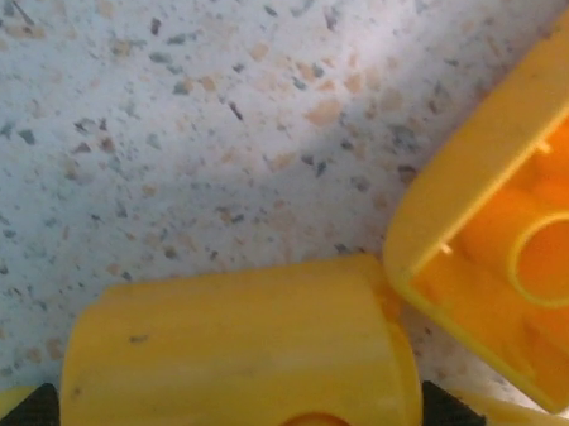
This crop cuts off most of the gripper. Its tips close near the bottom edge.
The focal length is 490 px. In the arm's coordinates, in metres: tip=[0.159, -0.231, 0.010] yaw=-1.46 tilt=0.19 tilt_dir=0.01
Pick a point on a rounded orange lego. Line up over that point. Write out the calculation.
Rounded orange lego: at (239, 398)
Going straight down, the gripper lands at: (238, 413)
Error right in the image ≈ -0.001 m
Error up in the image ≈ 0.022 m
Image right, in the arm's axes = (cos(yaw), sin(yaw)) = (cos(-1.46), sin(-1.46)) = (0.111, -0.994)
Image up, in the arm's axes = (-sin(yaw), cos(yaw)) = (0.994, 0.111)
Move = error right × image right + error up × image up = -0.001 × (0.111, -0.994) + 0.022 × (0.994, 0.111) = (0.022, 0.003) m
Goal = tip + move = (0.159, -0.231) + (0.022, 0.003) = (0.181, -0.228) m
Distance to move = √(0.022² + 0.003²) = 0.022 m
Already lined up (within 0.02 m)? 0.022 ≥ 0.02, so no
